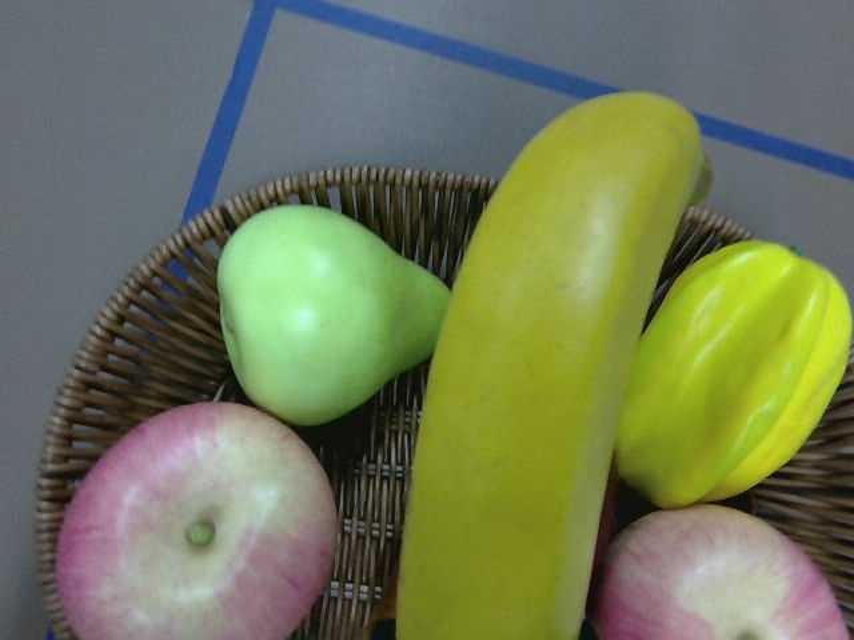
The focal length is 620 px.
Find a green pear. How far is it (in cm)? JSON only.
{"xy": [327, 314], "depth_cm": 18.6}
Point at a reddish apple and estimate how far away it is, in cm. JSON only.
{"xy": [200, 527], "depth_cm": 17.2}
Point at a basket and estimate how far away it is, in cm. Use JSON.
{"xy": [150, 356], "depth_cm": 22.8}
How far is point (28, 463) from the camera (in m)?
0.247
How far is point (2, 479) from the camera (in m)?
0.245
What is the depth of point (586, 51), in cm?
29.3
